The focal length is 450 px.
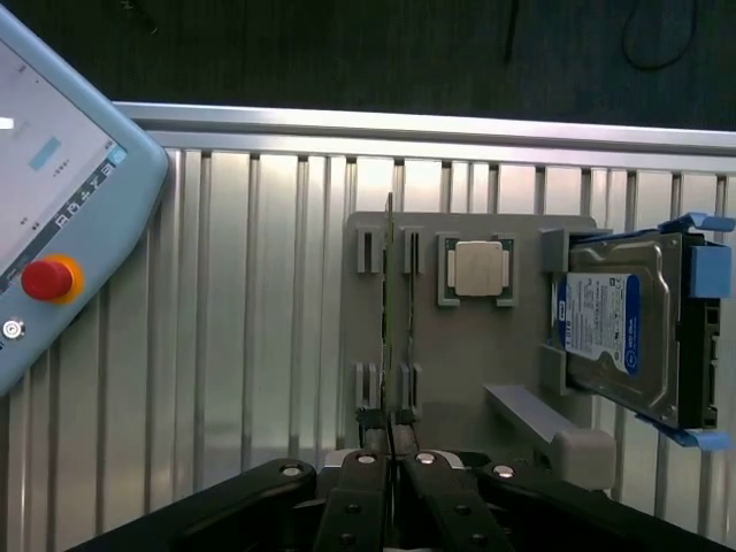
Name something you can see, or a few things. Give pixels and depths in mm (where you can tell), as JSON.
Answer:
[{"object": "grey parts holder", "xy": [461, 381], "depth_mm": 374}, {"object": "ram", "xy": [390, 309]}, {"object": "square silver processor", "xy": [480, 267], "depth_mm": 358}]

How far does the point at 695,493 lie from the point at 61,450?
543 mm

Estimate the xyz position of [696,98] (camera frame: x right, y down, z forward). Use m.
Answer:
(0.933, -0.519, 1.268)

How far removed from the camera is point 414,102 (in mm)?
1216

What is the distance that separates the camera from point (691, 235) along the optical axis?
0.227m

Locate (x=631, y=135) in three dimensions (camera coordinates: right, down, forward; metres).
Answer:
(0.226, -0.125, 0.382)

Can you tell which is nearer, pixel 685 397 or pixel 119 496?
pixel 685 397

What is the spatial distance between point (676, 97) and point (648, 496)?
129.0 centimetres

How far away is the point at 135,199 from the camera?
335 mm

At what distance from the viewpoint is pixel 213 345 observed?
37.4cm

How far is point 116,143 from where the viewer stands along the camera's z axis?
0.337 metres

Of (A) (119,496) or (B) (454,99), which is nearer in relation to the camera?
(A) (119,496)

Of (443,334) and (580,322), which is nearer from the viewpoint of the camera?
(580,322)

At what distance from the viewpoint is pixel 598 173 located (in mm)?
383

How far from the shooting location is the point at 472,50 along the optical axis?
48.33 inches

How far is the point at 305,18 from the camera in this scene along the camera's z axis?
1.211 m

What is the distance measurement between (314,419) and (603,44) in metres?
1.367

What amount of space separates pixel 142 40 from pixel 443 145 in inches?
46.29
